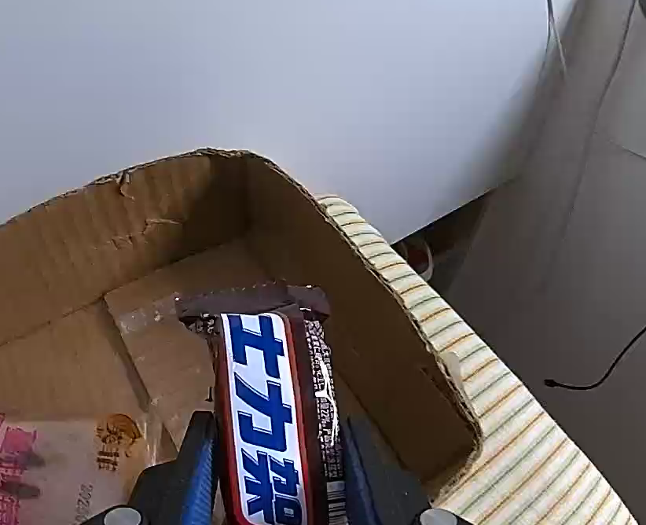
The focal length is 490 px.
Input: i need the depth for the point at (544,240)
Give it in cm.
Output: About 53.3 cm from the camera.
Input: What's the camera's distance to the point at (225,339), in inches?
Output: The camera is 4.3 in from the point at (225,339).
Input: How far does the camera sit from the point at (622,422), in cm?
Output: Roughly 49.5 cm.
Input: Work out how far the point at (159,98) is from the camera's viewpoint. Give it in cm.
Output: 19.7 cm or so.
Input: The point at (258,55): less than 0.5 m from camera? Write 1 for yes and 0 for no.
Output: 1
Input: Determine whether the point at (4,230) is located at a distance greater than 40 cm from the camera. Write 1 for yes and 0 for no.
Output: 0
